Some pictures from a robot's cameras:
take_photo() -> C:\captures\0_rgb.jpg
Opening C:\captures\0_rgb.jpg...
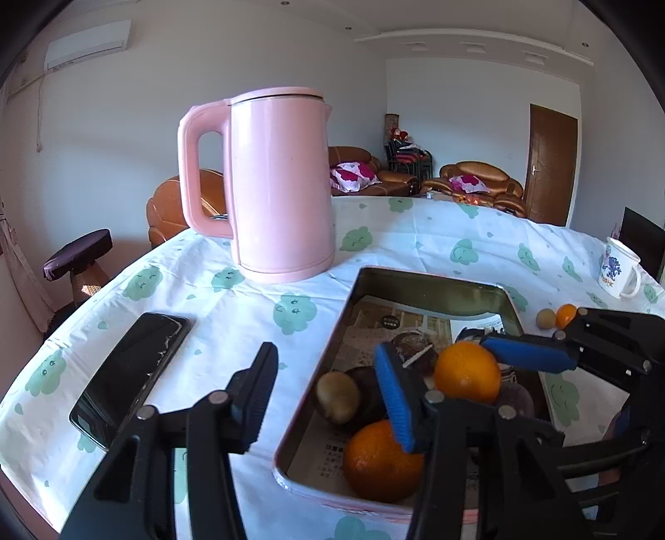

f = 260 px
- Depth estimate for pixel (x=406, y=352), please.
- roughly 6.8in
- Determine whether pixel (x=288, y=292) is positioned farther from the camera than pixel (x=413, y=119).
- nope
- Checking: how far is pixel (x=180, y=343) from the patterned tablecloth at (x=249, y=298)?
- roughly 3.6in
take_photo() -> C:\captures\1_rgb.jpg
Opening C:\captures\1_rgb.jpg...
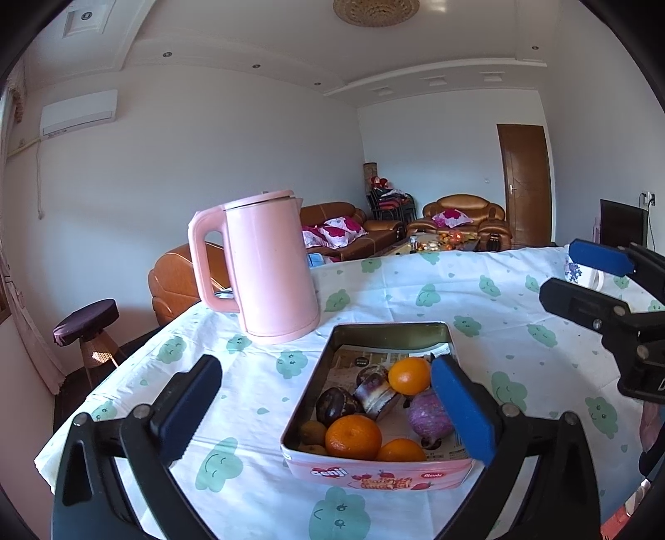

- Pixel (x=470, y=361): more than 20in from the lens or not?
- nope
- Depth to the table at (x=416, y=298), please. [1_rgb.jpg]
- roughly 18.1in
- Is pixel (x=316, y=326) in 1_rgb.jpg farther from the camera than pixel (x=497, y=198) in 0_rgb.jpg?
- nope
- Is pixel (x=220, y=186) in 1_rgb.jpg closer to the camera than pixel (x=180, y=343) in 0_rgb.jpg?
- nope
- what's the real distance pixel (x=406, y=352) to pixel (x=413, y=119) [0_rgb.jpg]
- roughly 186.6in
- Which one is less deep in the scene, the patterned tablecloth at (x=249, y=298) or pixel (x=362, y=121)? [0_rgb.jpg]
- the patterned tablecloth at (x=249, y=298)
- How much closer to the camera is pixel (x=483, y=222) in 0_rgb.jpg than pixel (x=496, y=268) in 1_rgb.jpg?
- 3.1in
